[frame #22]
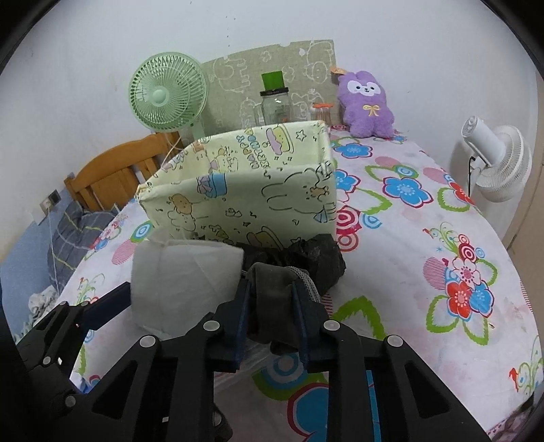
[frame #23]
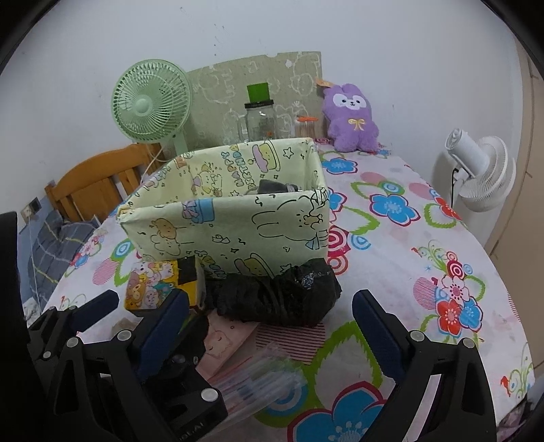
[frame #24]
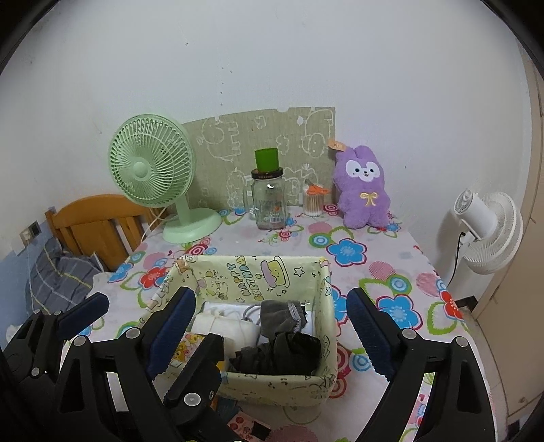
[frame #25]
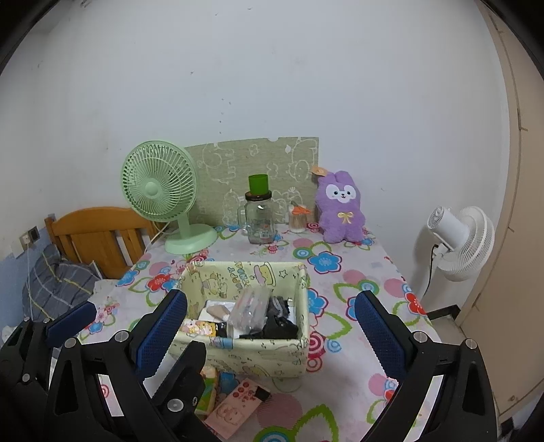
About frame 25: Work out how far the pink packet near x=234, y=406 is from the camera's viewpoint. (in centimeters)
19.6 cm
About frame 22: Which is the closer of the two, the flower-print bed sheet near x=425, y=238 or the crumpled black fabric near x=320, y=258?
the crumpled black fabric
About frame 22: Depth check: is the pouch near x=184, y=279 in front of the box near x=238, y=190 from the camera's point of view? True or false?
true
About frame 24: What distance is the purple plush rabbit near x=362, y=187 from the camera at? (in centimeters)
45.2 cm
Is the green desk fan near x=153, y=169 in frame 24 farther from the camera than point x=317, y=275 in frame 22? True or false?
true
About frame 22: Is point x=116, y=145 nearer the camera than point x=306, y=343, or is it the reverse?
point x=306, y=343
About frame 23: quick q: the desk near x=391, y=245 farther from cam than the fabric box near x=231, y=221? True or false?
true
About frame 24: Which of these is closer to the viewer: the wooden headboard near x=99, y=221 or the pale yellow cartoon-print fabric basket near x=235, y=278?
the pale yellow cartoon-print fabric basket
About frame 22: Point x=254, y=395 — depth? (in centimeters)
11.9 cm
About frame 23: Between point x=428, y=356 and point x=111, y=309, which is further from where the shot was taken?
point x=111, y=309
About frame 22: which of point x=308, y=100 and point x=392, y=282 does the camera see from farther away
point x=308, y=100
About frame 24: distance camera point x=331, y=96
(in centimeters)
45.1 cm
